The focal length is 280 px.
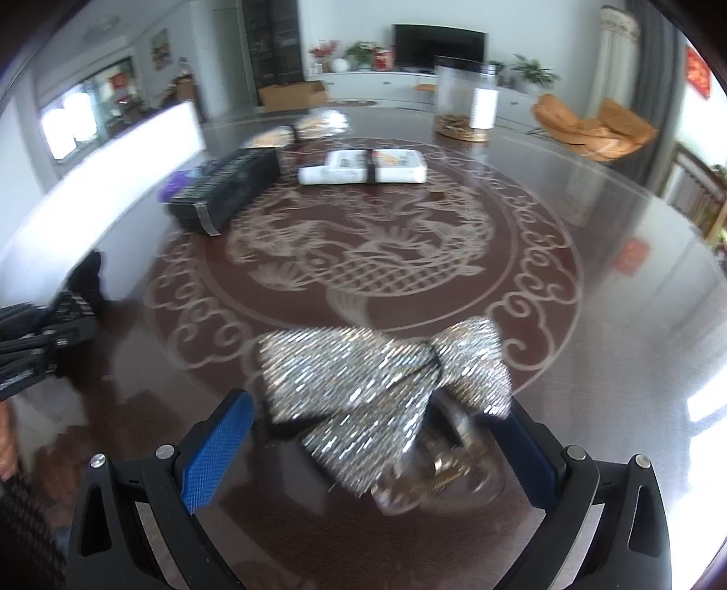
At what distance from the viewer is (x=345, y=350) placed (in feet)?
0.288

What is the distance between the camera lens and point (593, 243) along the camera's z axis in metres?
0.183

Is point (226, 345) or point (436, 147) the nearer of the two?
point (226, 345)

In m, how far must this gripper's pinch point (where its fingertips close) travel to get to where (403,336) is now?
0.031

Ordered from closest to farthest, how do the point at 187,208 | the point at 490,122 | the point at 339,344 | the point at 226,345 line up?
the point at 339,344 → the point at 226,345 → the point at 187,208 → the point at 490,122

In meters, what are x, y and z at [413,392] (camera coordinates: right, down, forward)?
(0.014, 0.025, 0.083)

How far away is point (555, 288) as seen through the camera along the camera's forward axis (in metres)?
0.153

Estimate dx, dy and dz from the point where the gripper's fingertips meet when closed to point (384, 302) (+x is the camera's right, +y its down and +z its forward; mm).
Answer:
(8, -42, 22)

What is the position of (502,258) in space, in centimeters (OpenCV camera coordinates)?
(9.0, -3.6, 17.0)

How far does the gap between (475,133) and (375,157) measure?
18.8 centimetres

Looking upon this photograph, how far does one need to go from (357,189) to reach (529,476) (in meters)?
0.231

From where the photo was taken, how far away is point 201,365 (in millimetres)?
131

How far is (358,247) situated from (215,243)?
4.56 inches

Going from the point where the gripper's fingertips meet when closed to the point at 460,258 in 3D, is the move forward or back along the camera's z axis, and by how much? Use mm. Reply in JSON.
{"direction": "forward", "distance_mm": 41}

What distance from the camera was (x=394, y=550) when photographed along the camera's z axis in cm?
7.9

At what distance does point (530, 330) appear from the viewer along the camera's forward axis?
13.6 centimetres

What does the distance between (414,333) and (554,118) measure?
199.2cm

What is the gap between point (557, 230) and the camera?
7.54 inches

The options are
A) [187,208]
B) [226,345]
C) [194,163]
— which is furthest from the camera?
[194,163]

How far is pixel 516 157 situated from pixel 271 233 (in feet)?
1.029

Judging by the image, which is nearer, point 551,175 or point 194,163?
point 551,175

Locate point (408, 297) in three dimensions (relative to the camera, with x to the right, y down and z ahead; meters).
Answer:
(0.022, -0.008, 0.153)

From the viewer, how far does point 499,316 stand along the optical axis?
0.143m

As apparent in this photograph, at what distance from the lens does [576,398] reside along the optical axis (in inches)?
4.34

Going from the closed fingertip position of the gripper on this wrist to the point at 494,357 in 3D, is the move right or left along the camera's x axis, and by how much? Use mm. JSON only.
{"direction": "right", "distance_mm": 46}

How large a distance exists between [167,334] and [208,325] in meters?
0.032

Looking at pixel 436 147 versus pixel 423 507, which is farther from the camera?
pixel 436 147
